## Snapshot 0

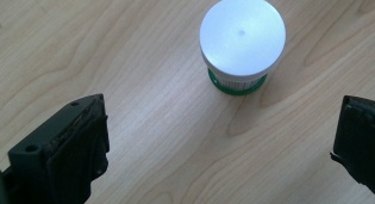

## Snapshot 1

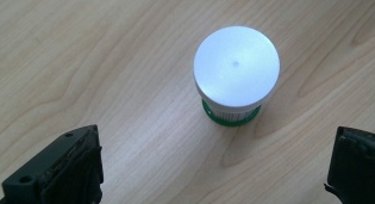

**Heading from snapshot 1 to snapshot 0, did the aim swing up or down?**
Down.

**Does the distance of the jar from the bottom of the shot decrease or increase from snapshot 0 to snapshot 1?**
Decrease.

